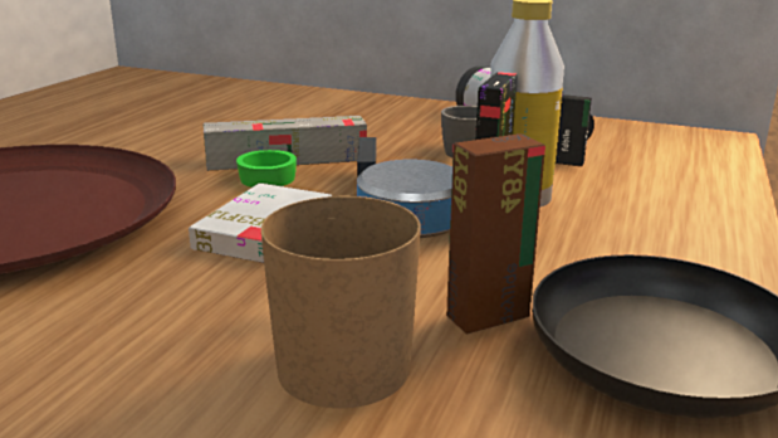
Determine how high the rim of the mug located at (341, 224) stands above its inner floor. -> Approx. 77 mm
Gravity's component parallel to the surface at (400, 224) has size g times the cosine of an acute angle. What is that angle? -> Approx. 2°
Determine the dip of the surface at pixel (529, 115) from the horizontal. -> Approx. 90°
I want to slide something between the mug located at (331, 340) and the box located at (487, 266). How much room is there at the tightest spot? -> Approx. 36 mm
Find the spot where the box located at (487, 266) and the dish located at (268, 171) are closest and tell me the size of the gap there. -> Approx. 249 mm
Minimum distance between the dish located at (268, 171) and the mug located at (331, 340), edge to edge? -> Approx. 198 mm
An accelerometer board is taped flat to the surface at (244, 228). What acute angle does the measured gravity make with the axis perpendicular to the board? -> Approx. 0°
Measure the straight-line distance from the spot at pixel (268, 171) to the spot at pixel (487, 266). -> Approx. 276 mm
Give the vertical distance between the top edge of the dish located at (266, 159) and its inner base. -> Approx. 14 mm
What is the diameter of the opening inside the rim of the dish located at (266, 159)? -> Approx. 41 mm
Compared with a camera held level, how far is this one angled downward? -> Approx. 23°
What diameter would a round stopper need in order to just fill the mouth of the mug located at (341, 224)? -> Approx. 76 mm
